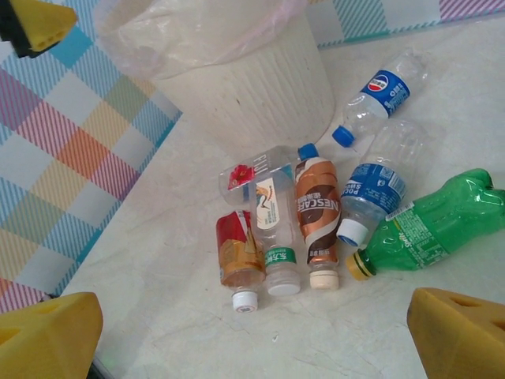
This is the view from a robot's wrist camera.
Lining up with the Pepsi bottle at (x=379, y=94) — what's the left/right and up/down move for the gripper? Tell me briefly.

17.6 centimeters to the right and 0.4 centimeters up.

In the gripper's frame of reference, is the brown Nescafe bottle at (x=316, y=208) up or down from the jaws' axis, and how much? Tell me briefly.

Move the gripper 11.2 centimeters down.

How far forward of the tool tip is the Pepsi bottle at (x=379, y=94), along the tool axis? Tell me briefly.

Still 37.0 centimeters.

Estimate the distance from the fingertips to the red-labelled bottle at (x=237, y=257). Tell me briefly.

It's 30.6 centimeters.

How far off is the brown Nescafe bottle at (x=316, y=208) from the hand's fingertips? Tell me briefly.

Around 29.1 centimeters to the brown Nescafe bottle at (x=316, y=208).

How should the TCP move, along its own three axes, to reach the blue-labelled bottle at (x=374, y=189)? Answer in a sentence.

Shift 13.4 centimeters to the right, 7.6 centimeters down and 23.6 centimeters forward.

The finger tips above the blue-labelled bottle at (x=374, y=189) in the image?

No.

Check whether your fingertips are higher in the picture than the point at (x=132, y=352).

Yes.

